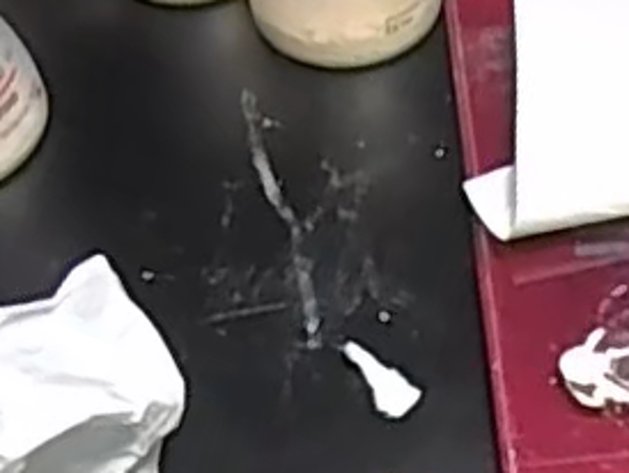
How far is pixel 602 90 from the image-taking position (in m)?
0.30

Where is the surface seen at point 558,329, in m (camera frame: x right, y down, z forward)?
(0.052, 0.020, 0.280)

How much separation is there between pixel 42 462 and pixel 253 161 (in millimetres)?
99

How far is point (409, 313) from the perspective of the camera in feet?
0.97

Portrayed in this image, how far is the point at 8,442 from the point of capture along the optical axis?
23.0cm

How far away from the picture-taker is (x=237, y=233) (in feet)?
1.03

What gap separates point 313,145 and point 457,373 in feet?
0.25

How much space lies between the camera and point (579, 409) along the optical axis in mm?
266

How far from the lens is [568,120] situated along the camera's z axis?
292 millimetres

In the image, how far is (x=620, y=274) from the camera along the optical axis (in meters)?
0.29

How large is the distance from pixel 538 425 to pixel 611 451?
0.02 meters

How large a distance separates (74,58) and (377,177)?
0.370 feet

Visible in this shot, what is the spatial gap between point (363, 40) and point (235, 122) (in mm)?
39

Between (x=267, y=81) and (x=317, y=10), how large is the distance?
0.076 ft

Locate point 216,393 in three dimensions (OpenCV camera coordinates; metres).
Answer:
(-0.021, 0.034, 0.288)

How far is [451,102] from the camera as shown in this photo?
0.33 m

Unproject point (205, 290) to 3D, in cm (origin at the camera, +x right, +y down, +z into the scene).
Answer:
(-2.5, 1.2, 30.5)

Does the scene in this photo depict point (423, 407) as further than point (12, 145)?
No

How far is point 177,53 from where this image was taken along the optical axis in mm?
370
